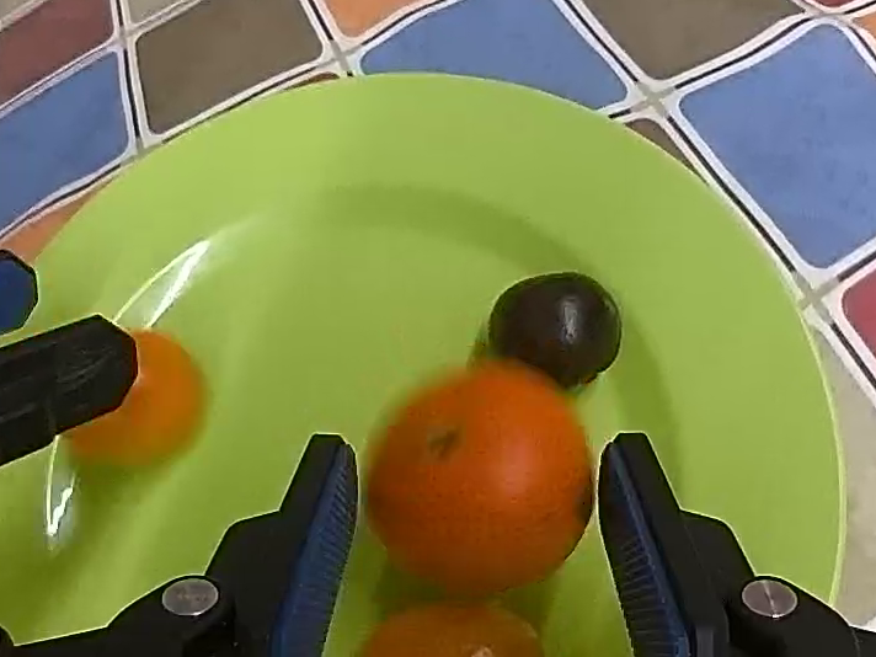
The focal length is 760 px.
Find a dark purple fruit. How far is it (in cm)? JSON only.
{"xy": [559, 326], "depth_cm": 15.7}
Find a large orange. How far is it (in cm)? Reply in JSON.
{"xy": [476, 481], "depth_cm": 10.7}
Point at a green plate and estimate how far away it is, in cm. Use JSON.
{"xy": [326, 242], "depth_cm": 19.9}
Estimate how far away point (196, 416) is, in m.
0.18
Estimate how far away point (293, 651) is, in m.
0.08
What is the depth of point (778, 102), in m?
0.21
